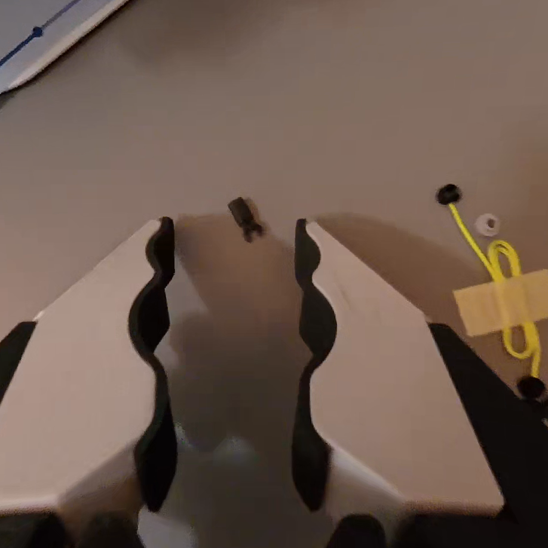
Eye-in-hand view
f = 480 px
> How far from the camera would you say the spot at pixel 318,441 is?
7.3cm.
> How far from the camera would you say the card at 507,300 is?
16.2cm.
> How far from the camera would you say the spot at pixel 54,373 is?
7.9cm.
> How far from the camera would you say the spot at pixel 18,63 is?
15.3cm.
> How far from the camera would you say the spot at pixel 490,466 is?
7.0cm.
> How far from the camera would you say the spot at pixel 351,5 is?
17.8cm.
